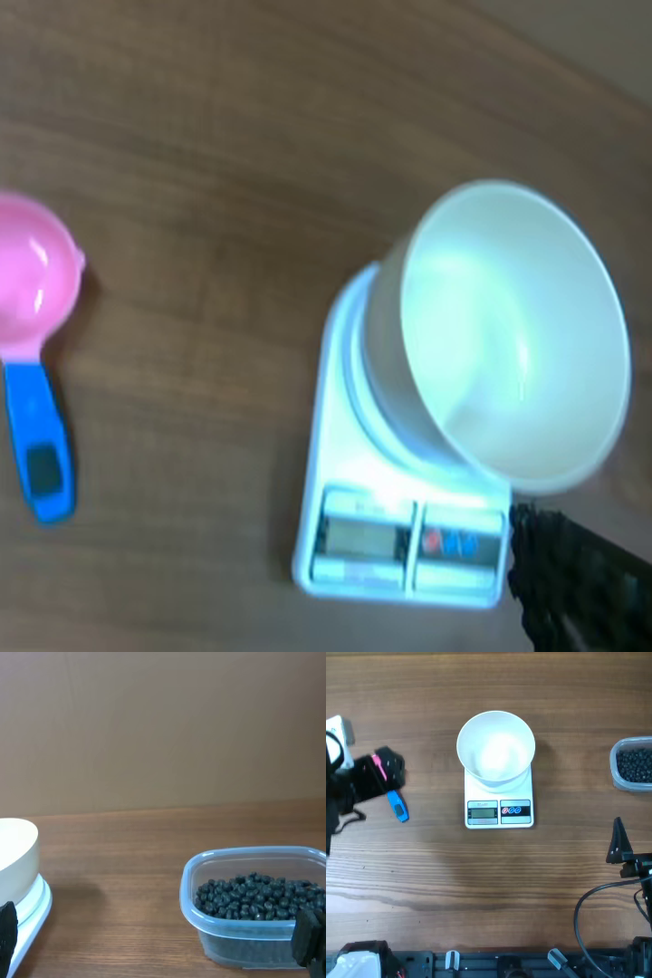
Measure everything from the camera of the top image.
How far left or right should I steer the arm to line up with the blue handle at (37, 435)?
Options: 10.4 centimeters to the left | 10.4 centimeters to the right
10.4 centimeters to the left
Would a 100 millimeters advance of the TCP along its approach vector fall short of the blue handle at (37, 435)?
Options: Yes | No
Yes
